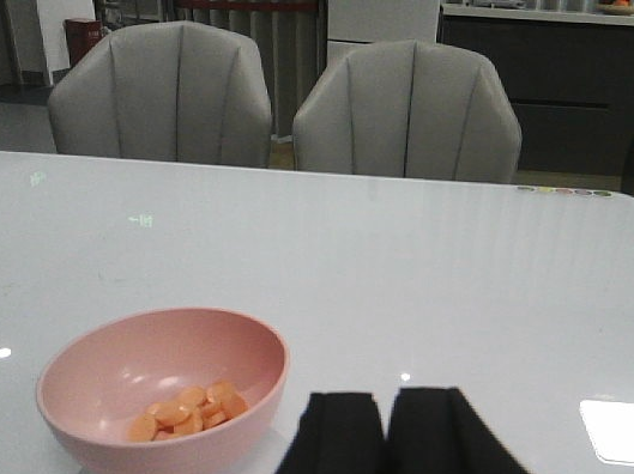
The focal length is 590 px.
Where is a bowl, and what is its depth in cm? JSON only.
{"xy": [137, 362], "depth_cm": 37.3}
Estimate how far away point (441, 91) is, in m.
1.268
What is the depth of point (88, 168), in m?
0.866
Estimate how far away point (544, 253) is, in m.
0.667
